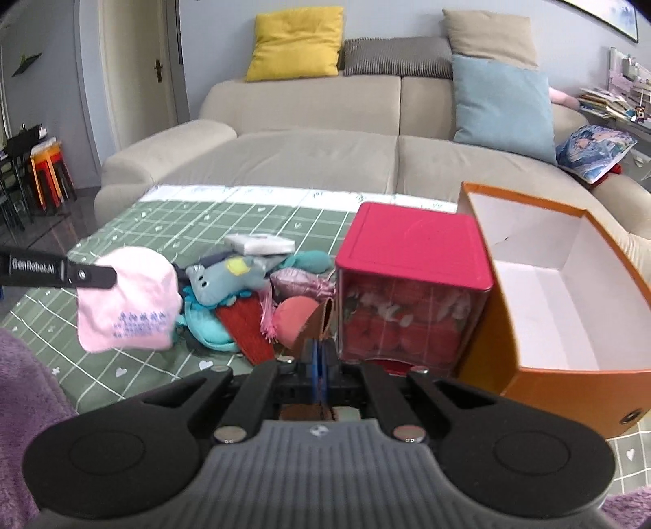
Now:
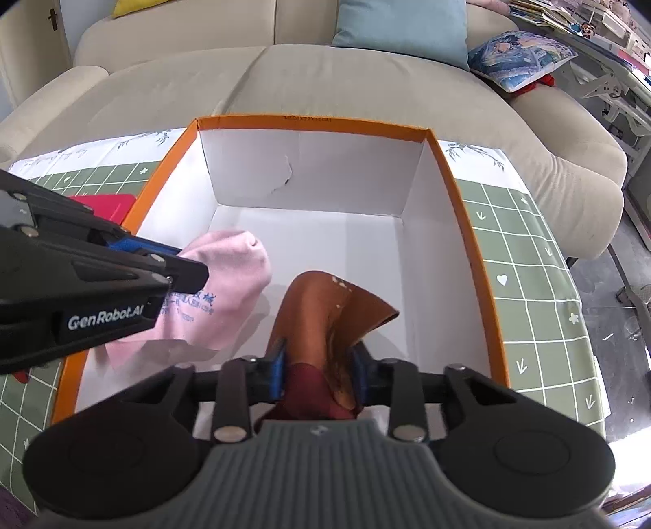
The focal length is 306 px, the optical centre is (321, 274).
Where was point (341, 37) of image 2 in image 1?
[461, 134]
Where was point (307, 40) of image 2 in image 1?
[428, 133]
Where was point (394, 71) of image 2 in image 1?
[513, 167]
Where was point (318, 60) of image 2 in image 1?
[454, 152]
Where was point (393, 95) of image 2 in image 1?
[521, 188]
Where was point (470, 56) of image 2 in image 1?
[557, 152]
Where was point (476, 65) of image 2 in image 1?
[562, 161]
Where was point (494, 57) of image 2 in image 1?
[577, 153]
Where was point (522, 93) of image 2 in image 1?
[600, 183]
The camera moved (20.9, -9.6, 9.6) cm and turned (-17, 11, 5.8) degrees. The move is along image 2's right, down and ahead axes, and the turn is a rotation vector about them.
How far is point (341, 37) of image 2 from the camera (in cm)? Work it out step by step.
Match in image 1: (461, 134)
Lens distortion: too large to triangulate
Estimated depth ≈ 71.0 cm
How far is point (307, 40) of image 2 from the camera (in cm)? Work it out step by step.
Match in image 1: (428, 133)
Lens distortion: too large to triangulate
Estimated depth ≈ 81.5 cm
